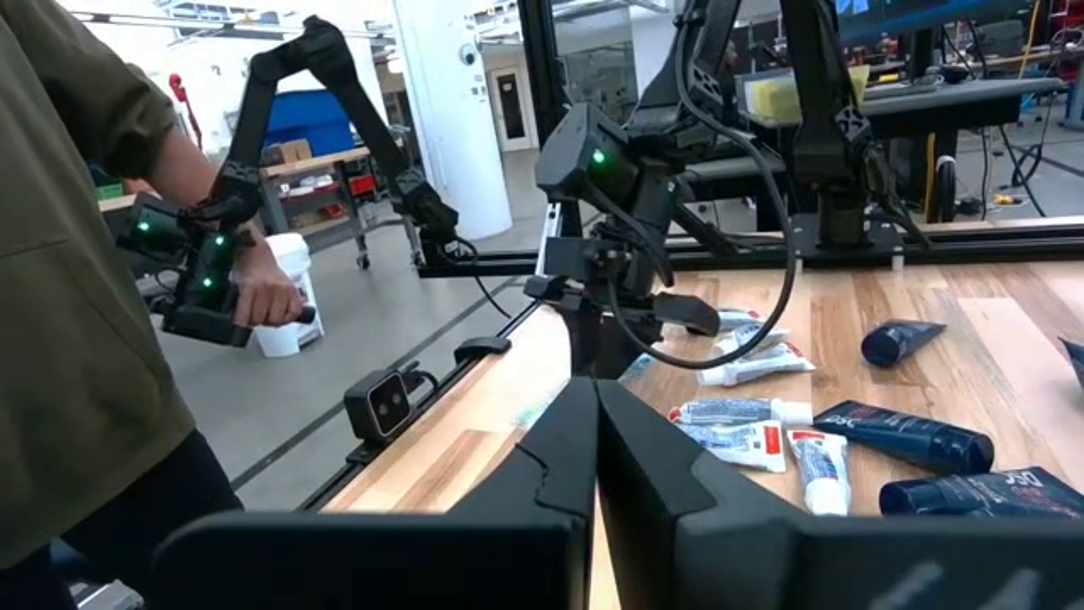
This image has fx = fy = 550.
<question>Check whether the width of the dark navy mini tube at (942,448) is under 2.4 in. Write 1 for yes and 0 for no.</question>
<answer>1</answer>
